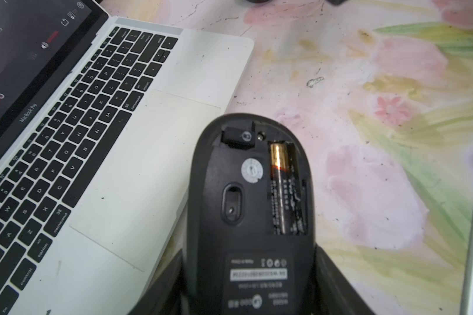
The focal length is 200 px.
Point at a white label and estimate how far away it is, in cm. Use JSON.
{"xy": [263, 273], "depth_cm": 7.4}
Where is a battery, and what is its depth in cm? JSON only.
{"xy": [282, 212], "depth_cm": 8.5}
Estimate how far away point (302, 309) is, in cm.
7.4
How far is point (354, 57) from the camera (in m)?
0.197
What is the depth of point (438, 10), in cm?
20.3
